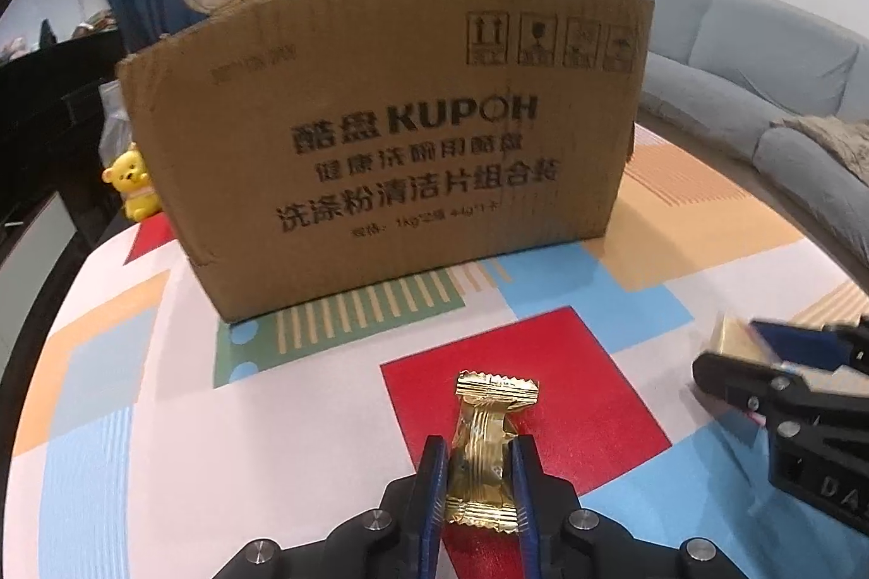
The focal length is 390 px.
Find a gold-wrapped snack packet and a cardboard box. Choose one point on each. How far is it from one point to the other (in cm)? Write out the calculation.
Gold-wrapped snack packet: at (481, 499), depth ≈ 11.2 cm
Cardboard box: at (344, 137), depth ≈ 13.0 cm
Gap in the image plane ≈ 13.9 cm
Depth gap = 13.0 − 11.2 = 1.8 cm
Straight-line distance = √(gap in the image plane² + depth gap²) = √(13.9² + 1.8²) = 14.0 cm
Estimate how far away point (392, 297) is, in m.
0.193
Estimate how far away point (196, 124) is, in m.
0.098
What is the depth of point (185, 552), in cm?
10.7
